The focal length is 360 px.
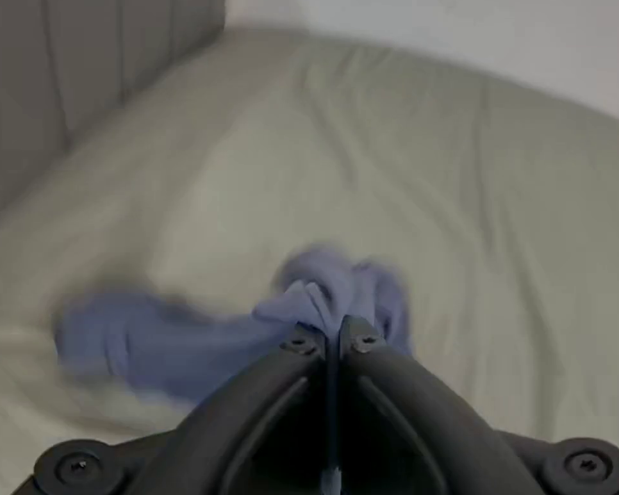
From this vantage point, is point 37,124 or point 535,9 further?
point 535,9

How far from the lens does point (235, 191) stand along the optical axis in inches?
16.90

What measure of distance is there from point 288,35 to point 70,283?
0.808m

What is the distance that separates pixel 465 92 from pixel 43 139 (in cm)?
82.6

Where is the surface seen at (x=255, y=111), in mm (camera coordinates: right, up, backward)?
(-90, 216, -553)

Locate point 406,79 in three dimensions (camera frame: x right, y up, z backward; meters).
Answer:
(0.218, 0.372, -0.733)

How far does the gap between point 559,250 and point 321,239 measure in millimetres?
324

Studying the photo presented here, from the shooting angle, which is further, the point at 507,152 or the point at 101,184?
the point at 507,152

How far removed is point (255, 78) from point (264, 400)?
2.201ft

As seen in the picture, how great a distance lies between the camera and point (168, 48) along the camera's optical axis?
601 mm

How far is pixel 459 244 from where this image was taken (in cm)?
41.1

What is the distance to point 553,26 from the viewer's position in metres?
0.709

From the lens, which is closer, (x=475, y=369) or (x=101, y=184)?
(x=475, y=369)

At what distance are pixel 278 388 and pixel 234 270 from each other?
28.5 centimetres

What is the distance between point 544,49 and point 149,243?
1060 mm

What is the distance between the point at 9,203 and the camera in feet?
1.150

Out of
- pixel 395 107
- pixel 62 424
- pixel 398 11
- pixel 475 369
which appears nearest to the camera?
pixel 62 424

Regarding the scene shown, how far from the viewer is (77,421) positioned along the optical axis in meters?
0.235

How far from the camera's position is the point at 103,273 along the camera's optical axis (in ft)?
1.089

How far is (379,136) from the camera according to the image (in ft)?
1.799

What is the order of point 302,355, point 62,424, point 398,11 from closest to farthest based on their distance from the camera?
point 302,355 → point 62,424 → point 398,11

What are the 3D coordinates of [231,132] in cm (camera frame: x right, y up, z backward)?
(-11.6, 16.6, -50.9)

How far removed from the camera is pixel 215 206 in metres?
0.410
